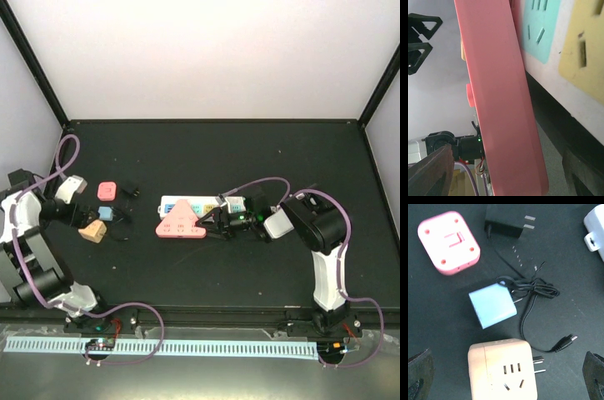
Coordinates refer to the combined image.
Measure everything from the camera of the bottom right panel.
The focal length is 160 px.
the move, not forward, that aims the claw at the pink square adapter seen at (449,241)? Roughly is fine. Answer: 7 centimetres left, then 6 centimetres up
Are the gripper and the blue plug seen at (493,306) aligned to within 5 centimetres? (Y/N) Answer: Y
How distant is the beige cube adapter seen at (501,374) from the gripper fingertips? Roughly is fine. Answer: 6 centimetres
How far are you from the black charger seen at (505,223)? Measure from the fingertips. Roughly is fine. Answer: 17 centimetres
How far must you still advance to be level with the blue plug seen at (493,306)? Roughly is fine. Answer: 9 centimetres
